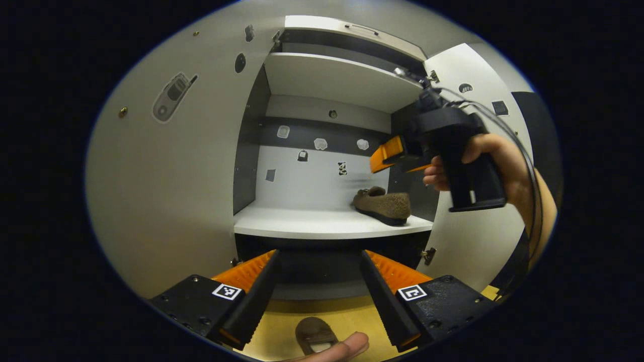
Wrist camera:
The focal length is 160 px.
Q1. From the camera, how far is the spot at pixel [233, 132]? Roughly is fine.
A1. about 204 millimetres

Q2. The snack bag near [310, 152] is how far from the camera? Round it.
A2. I can't spot any snack bag.

Q3. Where in the image can you see any cabinet shelf?
A3. [302, 223]

